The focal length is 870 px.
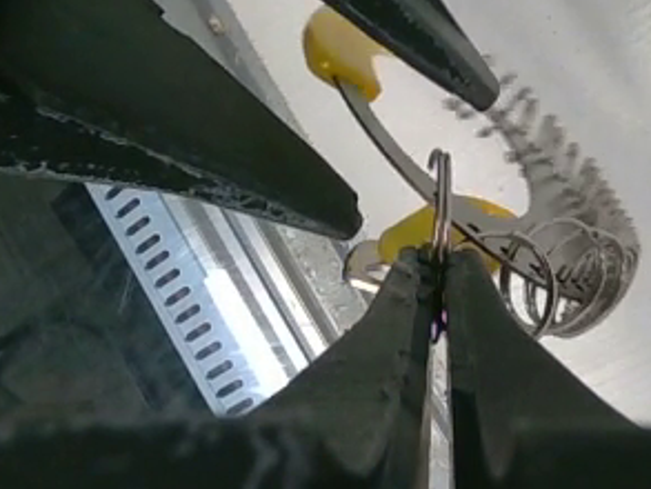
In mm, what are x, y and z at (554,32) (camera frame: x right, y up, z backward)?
(99, 92, -359)

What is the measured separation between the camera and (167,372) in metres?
0.481

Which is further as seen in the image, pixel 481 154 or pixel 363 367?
pixel 481 154

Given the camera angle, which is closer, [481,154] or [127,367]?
[481,154]

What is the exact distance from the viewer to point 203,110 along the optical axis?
0.153 metres

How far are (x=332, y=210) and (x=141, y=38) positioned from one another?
46 millimetres

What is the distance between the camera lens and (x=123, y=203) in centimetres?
47.5

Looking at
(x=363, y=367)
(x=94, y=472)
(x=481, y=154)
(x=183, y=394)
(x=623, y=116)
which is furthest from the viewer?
(x=183, y=394)

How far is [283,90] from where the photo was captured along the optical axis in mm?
420

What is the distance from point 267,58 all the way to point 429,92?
0.277 feet

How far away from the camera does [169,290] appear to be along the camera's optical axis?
471 mm

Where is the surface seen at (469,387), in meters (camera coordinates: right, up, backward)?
(0.015, -0.014, -0.087)

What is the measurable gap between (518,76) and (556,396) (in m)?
0.307

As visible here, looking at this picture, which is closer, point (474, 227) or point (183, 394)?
point (474, 227)

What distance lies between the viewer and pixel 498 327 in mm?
103

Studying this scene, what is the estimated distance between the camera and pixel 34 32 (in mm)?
132

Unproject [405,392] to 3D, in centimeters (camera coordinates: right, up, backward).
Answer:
(0.8, -1.4, -8.6)

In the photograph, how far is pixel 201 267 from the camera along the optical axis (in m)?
0.461

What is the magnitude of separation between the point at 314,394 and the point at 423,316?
0.027m

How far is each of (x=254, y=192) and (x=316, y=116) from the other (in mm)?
269

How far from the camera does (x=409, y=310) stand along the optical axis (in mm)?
111

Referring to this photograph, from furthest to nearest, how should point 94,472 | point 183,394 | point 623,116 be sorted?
point 183,394, point 623,116, point 94,472

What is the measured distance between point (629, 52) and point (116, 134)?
0.273m
